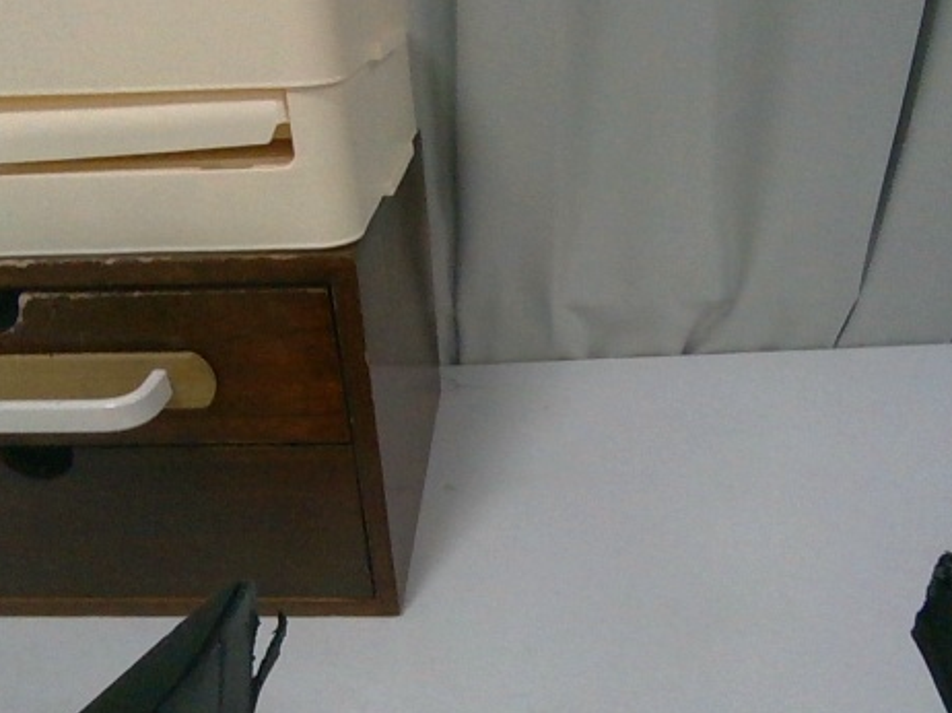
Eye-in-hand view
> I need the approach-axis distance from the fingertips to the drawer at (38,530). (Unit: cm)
26.2
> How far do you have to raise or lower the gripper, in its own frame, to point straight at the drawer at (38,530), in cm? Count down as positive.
20.5
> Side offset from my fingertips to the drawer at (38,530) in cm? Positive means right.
-24.7
